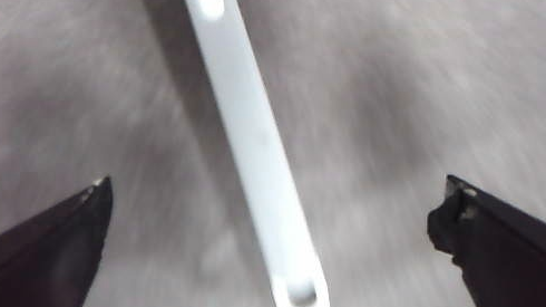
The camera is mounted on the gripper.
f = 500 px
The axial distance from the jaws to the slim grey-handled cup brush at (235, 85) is 6.8cm.
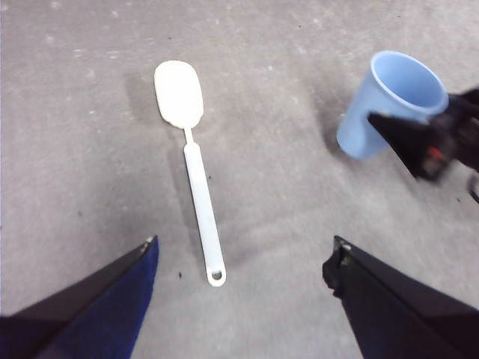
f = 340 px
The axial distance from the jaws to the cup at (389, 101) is 23.6cm.
